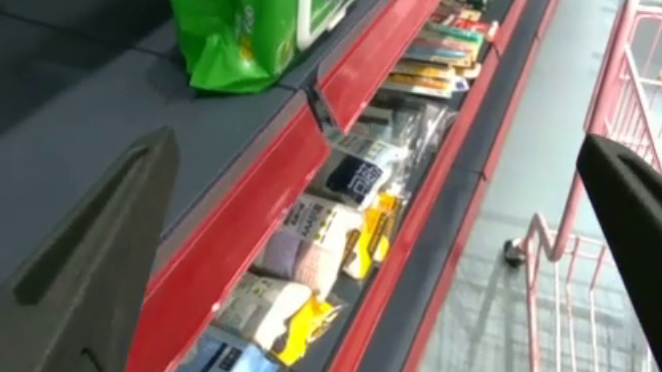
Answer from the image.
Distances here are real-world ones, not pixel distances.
Euclidean the point at (x=75, y=161)–the point at (x=229, y=107): 9.1 centimetres
depth order the point at (x=540, y=304) vs the point at (x=75, y=161) - farther: The point at (x=540, y=304)
range delta the point at (x=449, y=237) minus the point at (x=648, y=229): 116.7 centimetres
farthest of the point at (x=229, y=107) and the point at (x=120, y=64): The point at (x=120, y=64)
the point at (x=225, y=139) distance to camera: 29.9 centimetres
